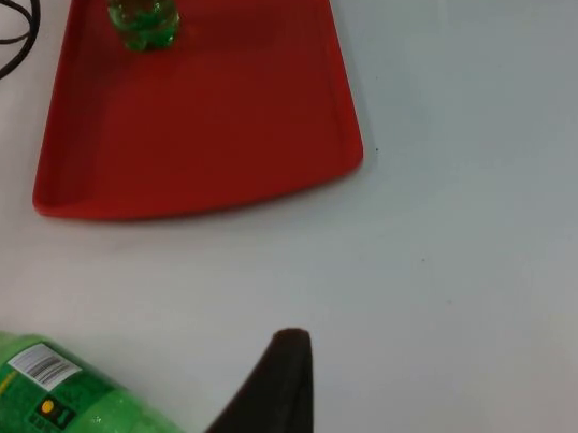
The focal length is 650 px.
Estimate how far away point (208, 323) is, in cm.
43.7
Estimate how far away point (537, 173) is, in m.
0.499
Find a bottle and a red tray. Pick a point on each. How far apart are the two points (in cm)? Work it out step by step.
Bottle: pixel (144, 16), depth ≈ 60.0 cm
Red tray: pixel (235, 116), depth ≈ 56.1 cm
Difference across the image ≈ 13.0 cm
Depth difference = 60.0 - 56.1 = 3.9 cm
Total distance = √(difference across the image² + depth difference²) = √(13.0² + 3.9²) = 13.6 cm
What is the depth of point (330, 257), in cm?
46.3
